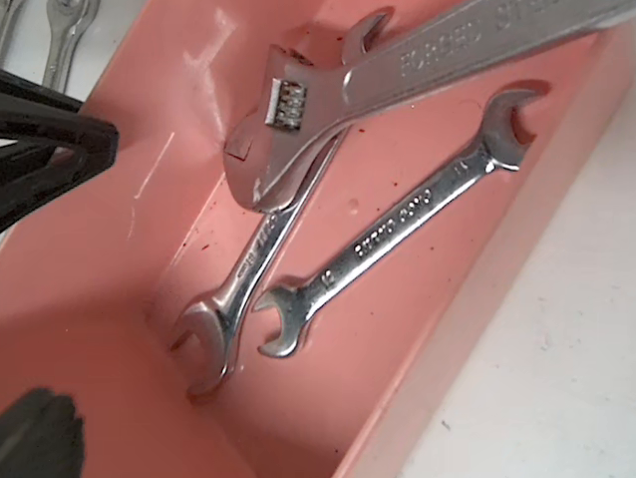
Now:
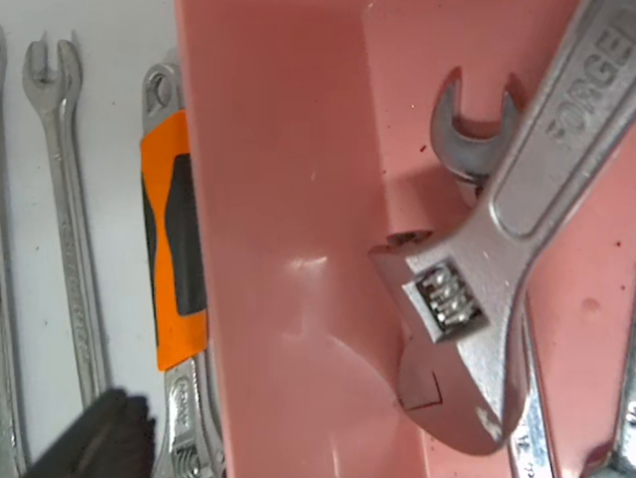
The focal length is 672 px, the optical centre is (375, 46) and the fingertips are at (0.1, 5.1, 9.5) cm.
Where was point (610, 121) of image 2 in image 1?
[433, 81]
